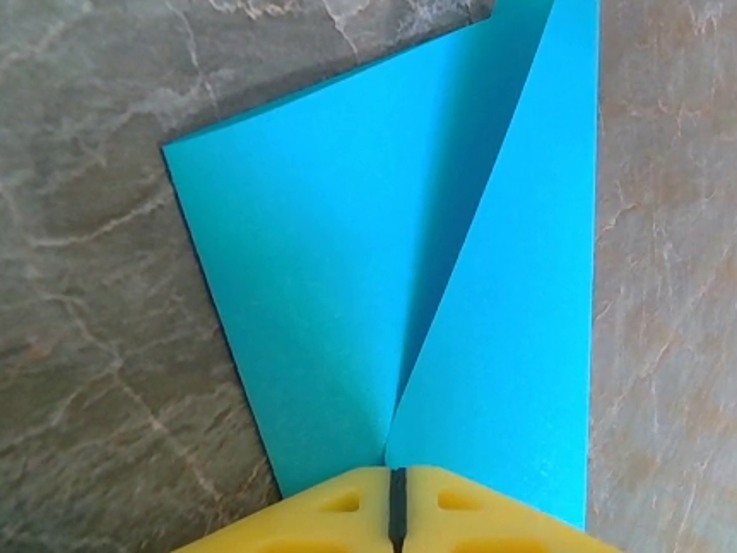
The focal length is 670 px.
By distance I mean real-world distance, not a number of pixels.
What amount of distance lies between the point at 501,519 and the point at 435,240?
38 mm

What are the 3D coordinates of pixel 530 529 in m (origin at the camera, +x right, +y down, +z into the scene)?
(0.017, 0.027, 0.072)

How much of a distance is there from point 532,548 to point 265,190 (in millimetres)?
47

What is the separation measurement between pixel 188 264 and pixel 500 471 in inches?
2.53

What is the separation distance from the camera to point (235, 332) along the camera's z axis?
0.075 metres

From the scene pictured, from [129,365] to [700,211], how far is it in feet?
0.645

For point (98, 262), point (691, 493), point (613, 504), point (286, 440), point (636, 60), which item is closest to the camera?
point (98, 262)

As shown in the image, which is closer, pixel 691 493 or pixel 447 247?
pixel 447 247

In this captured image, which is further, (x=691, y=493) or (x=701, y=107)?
(x=691, y=493)

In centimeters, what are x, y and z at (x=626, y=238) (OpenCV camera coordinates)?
(6.4, -0.9, 16.5)

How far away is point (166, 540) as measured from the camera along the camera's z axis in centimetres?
7.3

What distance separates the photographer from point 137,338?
0.067 metres

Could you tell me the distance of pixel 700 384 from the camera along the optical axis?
24.3 centimetres

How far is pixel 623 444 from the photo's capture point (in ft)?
0.608

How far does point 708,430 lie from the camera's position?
267mm

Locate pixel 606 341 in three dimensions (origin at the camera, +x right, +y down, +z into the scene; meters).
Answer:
(0.058, 0.016, 0.163)

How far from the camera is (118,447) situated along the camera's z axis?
0.067 m

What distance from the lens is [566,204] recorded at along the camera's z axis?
0.348 ft

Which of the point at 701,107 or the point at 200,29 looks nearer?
the point at 200,29

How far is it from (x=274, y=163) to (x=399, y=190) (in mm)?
21

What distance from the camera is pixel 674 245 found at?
195 mm

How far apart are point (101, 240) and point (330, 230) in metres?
0.028

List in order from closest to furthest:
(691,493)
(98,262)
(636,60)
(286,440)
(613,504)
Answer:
(98,262), (286,440), (636,60), (613,504), (691,493)
